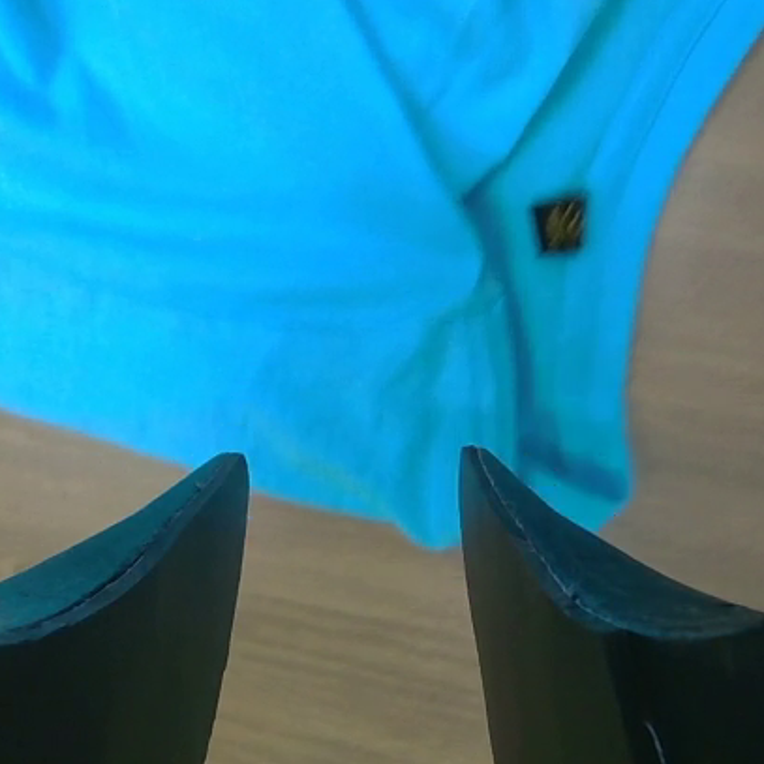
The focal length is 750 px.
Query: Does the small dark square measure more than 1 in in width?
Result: no
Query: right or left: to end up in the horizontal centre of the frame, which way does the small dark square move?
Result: left
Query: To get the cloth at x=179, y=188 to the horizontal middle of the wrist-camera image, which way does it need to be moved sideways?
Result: right
